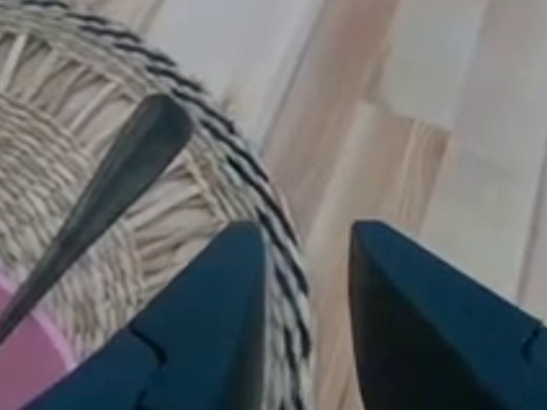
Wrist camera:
How much further from the lens than the surface at <396, 174> is the surface at <488, 6>?
A. 21.6 cm
B. 41.3 cm
C. 5.9 cm
D. 11.3 cm
C
What's the spatial distance between the surface at <522, 205> and the surface at <375, 109>?
A. 13.8 cm
B. 4.6 cm
C. 23.7 cm
D. 8.0 cm
D
If you stretched a string from the surface at <99, 261> straight to the surface at <305, 114>, how long would it be?
A. 12.1 cm
B. 5.7 cm
C. 8.3 cm
D. 17.5 cm
A
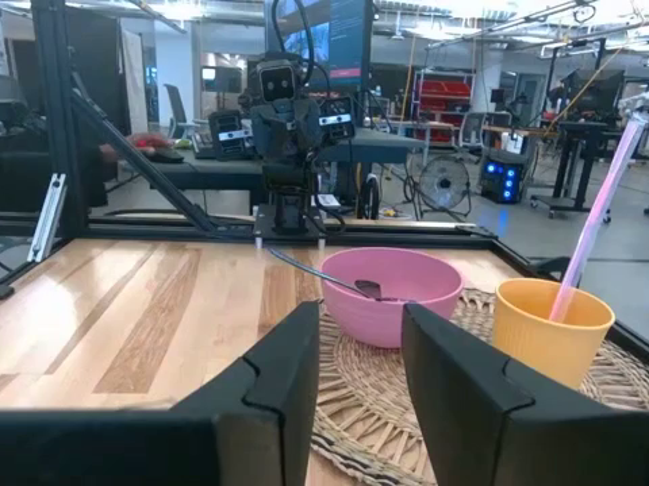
How much further from the lens than the surface at <54, 33> is the surface at <527, 162>?
A. 672.3 cm
B. 433.3 cm
B
What's the spatial distance between the surface at <199, 84> and the surface at <509, 227>?
A. 647.9 cm
B. 366.9 cm
B
If you stretched a string from the surface at <527, 162> straight to the surface at <54, 33>, how long would it be?
A. 514.3 cm
B. 244.7 cm
A
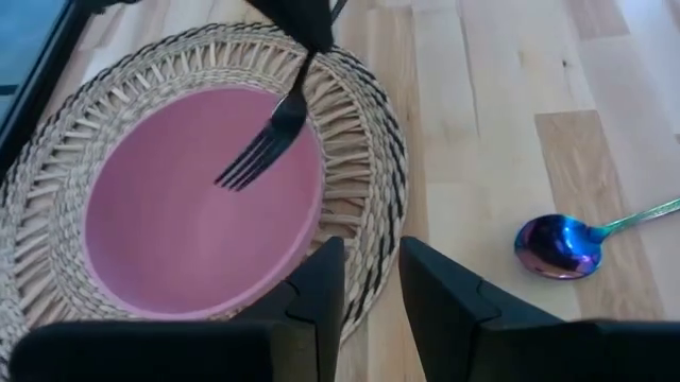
How much further from the lens than the surface at <231, 149> is the surface at <517, 22>?
A. 8.3 cm
B. 3.6 cm
C. 5.5 cm
D. 12.6 cm
C
What's the spatial distance between the surface at <213, 107> and the surface at <28, 260>?
A. 40.5 cm
B. 75.2 cm
C. 11.7 cm
D. 21.8 cm
D
If you stretched a string from the surface at <329, 102> straight to the surface at <517, 22>, how long would it be?
A. 10.6 cm
B. 18.9 cm
B
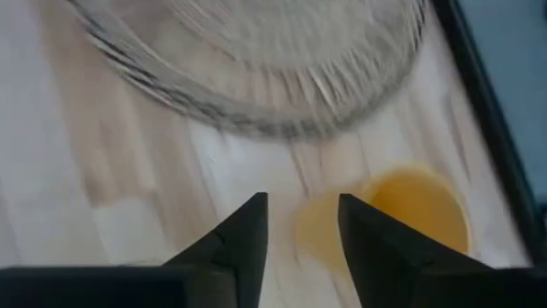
How much further from the lens than the surface at <129, 165> is the surface at <322, 27>?
A. 8.0 cm
B. 4.7 cm
A
What's the spatial distance between the surface at <152, 280> and the surface at <329, 22>?
A. 47.8 cm
B. 31.7 cm
B
If you stretched a string from the surface at <322, 27> straight to the surface at <198, 158>, how long would it be?
A. 18.2 cm
B. 35.0 cm
A
